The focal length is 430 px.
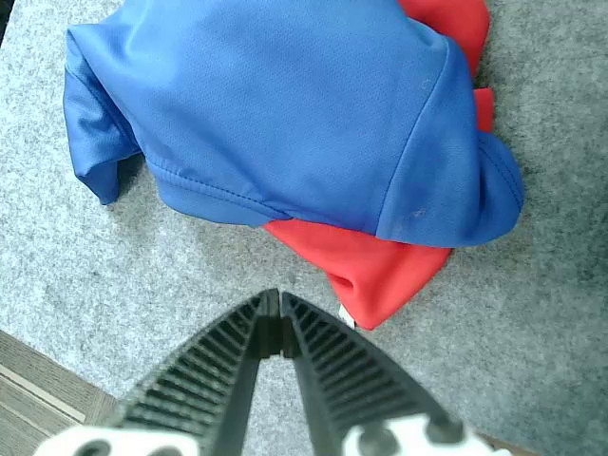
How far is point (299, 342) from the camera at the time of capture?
4.21 inches

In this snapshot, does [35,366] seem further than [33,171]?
Yes

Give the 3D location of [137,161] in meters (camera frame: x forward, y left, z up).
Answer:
(0.321, 0.123, 0.050)

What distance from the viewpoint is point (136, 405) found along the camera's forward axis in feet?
0.278

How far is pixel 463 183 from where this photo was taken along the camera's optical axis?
0.206 m

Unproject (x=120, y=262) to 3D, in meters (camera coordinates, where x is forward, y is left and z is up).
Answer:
(0.323, 0.137, -0.025)

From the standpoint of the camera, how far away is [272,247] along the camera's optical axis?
0.948 feet

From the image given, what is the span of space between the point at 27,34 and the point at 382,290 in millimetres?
357

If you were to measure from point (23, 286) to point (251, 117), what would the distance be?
26.2cm

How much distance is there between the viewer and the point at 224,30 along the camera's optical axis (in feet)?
0.672

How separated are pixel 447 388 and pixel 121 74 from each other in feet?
0.838

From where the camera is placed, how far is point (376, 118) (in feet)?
0.640

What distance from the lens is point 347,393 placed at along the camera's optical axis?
0.088 meters

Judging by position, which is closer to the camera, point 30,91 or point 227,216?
point 227,216

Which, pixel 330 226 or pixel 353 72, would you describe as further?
pixel 330 226

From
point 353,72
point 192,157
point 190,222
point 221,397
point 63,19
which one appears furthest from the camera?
point 63,19

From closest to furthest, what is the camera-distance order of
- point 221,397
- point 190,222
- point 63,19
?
point 221,397 → point 190,222 → point 63,19

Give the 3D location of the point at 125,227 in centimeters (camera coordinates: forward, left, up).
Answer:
(32.2, 13.3, 0.1)

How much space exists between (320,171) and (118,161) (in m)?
0.188

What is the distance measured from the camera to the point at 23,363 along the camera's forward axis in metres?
1.242

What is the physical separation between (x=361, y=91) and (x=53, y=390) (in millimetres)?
1351

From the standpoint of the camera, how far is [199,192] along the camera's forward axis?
240mm

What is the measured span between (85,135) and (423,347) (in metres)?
0.250
